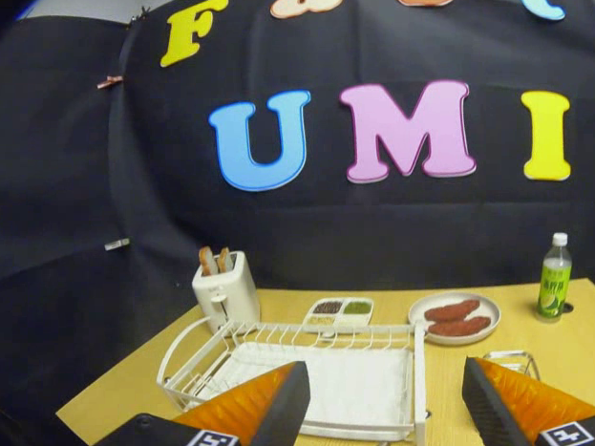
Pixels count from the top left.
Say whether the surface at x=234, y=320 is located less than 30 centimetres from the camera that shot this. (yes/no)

no

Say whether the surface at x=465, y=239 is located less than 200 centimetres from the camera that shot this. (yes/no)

yes

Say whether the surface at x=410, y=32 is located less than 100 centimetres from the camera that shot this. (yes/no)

yes

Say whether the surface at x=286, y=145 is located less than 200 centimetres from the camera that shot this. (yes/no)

yes

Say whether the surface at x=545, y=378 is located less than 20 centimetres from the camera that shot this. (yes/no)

no

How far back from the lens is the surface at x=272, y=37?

approx. 31 inches

